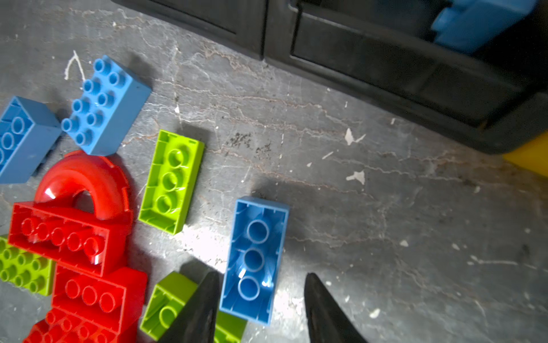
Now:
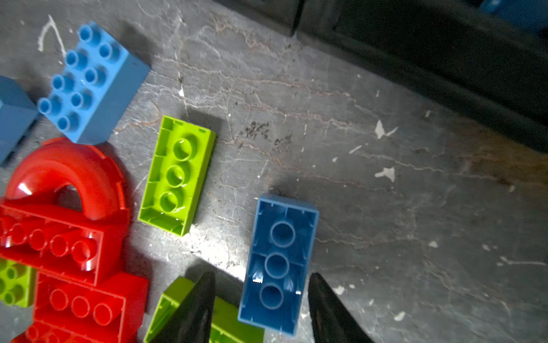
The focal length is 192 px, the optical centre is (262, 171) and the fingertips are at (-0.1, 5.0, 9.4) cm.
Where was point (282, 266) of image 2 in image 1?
[259, 261]
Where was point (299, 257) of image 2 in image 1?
[273, 253]
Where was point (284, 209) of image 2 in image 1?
[260, 209]
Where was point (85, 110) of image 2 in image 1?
[97, 127]
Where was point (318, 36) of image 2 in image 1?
[280, 60]
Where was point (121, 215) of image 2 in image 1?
[126, 216]
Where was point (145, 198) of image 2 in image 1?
[144, 201]
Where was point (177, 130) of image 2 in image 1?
[172, 141]
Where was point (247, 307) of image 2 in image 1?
[228, 297]
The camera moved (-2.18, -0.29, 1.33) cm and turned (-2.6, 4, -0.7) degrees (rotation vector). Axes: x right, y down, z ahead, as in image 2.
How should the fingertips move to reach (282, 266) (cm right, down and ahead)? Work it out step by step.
Same point in image 1: (259, 261)
Lens distortion: small
With the camera's turn undone = (259, 261) rotated by (2.6, -4, 0.7) degrees = (245, 251)
Parallax in x = 245 - 282 = -37 px
Pixels from centre = 245 - 262 = -17 px
Depth = (focal length * move right - pixels from centre * move ahead) / parallax = (192 * (-2.18) - (-17) * 1.33) / (-37) = (-418.56 - (-22.61)) / (-37) = -395.95 / (-37) = 10.7 cm
Right of the camera ~ 1.2 cm
Down from the camera ~ 4.9 cm
From the fingertips = (right, down, depth) - fingertips = (1.2, 4.9, 10.7) - (-0.1, 5.0, 9.4) = (1.3, -0.1, 1.3) cm
Between the fingers? maybe
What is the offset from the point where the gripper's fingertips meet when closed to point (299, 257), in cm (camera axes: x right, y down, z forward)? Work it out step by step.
Same point in image 1: (273, 253)
Lens distortion: small
With the camera's turn undone = (273, 253) rotated by (2.6, -4, 0.7) degrees = (259, 243)
Parallax in x = 259 - 299 = -40 px
Pixels from centre = 259 - 262 = -3 px
Depth = (focal length * move right - pixels from centre * move ahead) / parallax = (192 * (-2.18) - (-3) * 1.33) / (-40) = (-418.56 - (-3.99)) / (-40) = -414.57 / (-40) = 10.4 cm
Right of the camera ~ 2.0 cm
Down from the camera ~ 4.4 cm
From the fingertips = (right, down, depth) - fingertips = (2.0, 4.4, 10.4) - (-0.1, 5.0, 9.4) = (2.1, -0.6, 1.0) cm
Between the fingers? maybe
